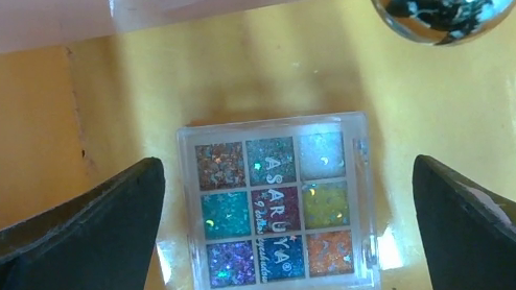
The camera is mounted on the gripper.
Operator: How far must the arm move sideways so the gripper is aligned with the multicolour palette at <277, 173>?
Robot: left 4 mm
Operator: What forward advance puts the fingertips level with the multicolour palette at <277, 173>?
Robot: 10 mm
